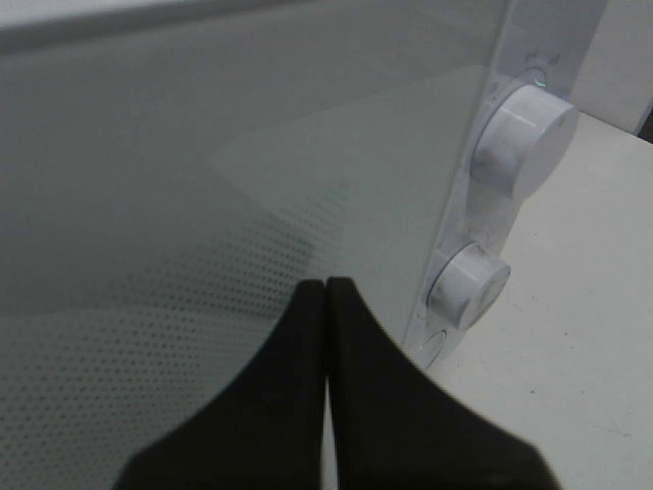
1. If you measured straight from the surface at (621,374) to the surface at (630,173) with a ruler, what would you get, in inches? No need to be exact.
About 10 in, straight-line.
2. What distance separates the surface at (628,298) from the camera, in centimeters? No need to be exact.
It's about 38 cm away.
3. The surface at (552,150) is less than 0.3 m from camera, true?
Yes.
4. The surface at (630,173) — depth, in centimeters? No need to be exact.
Roughly 51 cm.
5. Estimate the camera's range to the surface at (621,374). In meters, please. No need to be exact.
0.33 m or so.
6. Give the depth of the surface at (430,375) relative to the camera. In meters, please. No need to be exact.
Approximately 0.31 m.
